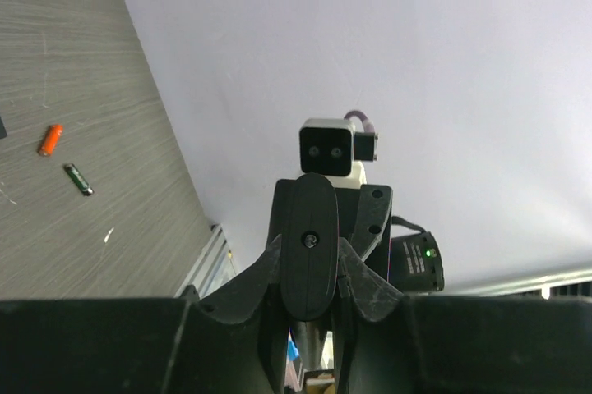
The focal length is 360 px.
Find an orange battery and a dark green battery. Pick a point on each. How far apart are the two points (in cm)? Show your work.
Orange battery: pixel (49, 143), depth: about 38.6 cm
Dark green battery: pixel (69, 167), depth: about 41.0 cm
Gap in the image plane: about 2.5 cm
Depth gap = 41.0 - 38.6 = 2.4 cm
Straight-line distance = sqrt(gap in the image plane^2 + depth gap^2) = sqrt(2.5^2 + 2.4^2) = 3.5 cm
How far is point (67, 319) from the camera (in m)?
0.033
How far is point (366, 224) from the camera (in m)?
0.230
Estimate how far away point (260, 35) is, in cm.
65.0
